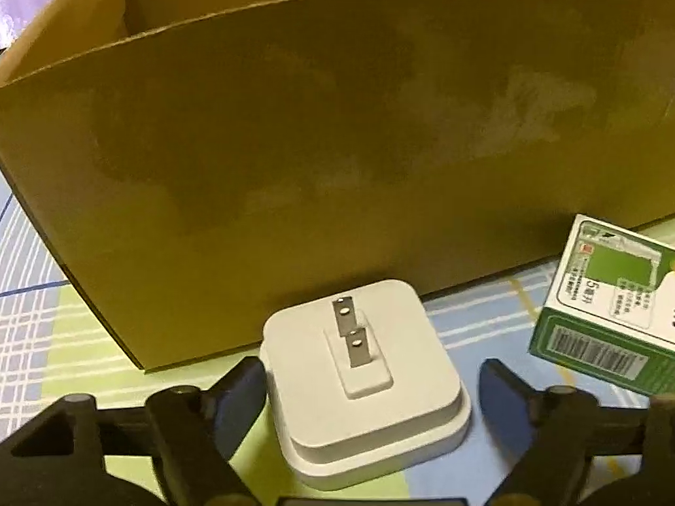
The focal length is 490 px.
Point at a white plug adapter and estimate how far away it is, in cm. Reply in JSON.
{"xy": [367, 395], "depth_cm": 13.9}
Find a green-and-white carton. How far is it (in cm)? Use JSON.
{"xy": [643, 315], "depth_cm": 15.2}
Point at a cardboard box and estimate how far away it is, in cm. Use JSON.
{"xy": [254, 114], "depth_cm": 11.6}
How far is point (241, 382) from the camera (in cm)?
12.0
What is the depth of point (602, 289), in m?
0.162
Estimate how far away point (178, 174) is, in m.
0.121
